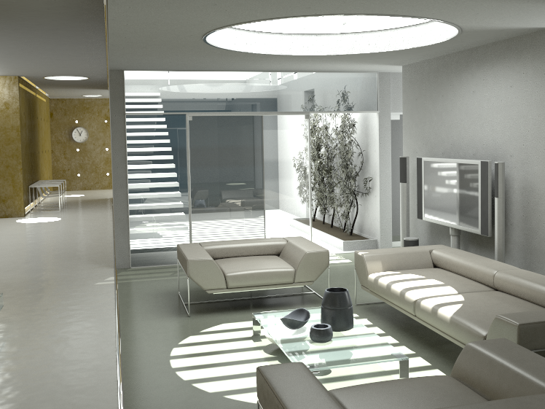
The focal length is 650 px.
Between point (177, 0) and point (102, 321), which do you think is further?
point (102, 321)

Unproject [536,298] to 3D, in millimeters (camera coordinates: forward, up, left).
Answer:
(4932, -718, -2022)

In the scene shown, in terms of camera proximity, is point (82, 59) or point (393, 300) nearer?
point (393, 300)

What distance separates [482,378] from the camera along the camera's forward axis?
340 cm

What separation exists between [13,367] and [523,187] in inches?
191

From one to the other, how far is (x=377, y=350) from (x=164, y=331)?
2.17 meters

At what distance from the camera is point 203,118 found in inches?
354

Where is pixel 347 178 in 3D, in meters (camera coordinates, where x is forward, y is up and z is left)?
(10.62, 0.42, -1.23)

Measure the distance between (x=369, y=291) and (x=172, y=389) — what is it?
2.40 metres

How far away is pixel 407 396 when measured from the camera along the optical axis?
3289mm

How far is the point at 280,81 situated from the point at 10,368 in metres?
5.56

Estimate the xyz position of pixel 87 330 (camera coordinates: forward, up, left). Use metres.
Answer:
(6.09, -1.16, 1.71)

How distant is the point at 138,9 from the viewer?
15.4 feet

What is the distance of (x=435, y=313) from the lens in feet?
16.4

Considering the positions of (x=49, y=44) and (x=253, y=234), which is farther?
(x=49, y=44)

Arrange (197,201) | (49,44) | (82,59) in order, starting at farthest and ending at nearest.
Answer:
(82,59) → (49,44) → (197,201)

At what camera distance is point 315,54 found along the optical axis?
739 cm

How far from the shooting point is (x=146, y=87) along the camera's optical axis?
881cm

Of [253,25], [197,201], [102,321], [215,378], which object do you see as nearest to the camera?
[215,378]

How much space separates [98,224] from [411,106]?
7664 millimetres

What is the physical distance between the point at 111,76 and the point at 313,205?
6.05 metres

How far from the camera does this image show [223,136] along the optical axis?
9088 millimetres

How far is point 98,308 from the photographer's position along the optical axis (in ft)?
22.6
